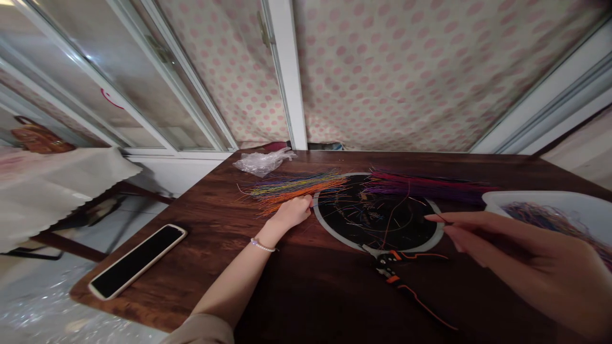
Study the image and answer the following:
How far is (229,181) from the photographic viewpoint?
20.80 inches

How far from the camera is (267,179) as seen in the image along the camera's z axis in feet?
1.716

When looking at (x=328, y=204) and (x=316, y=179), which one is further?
(x=316, y=179)

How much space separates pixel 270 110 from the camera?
2.022 feet

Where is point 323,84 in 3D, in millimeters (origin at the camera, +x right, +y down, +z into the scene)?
(73, -420, 546)

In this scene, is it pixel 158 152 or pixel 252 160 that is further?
pixel 158 152

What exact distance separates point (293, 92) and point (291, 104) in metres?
0.049

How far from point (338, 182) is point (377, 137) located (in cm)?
42.6

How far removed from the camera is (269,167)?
54.9 centimetres

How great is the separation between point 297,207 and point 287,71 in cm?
52.7

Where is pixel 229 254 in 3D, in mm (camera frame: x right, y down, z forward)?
(-158, 239, 322)

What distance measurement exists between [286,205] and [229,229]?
17.6 centimetres

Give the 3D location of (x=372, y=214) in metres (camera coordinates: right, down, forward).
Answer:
(0.176, 0.145, 0.379)

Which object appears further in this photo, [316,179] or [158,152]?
[158,152]

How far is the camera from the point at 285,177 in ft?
1.726

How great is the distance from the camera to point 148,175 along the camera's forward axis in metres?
1.196

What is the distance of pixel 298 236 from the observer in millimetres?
341

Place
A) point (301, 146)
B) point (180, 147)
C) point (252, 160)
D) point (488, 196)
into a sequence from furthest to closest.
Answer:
point (180, 147) > point (301, 146) > point (252, 160) > point (488, 196)

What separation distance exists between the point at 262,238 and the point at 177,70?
0.809 m

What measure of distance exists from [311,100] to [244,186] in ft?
1.720

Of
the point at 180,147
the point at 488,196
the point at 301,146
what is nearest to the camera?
the point at 488,196

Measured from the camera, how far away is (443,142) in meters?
0.688

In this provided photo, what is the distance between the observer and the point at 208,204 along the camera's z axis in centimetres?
44.7
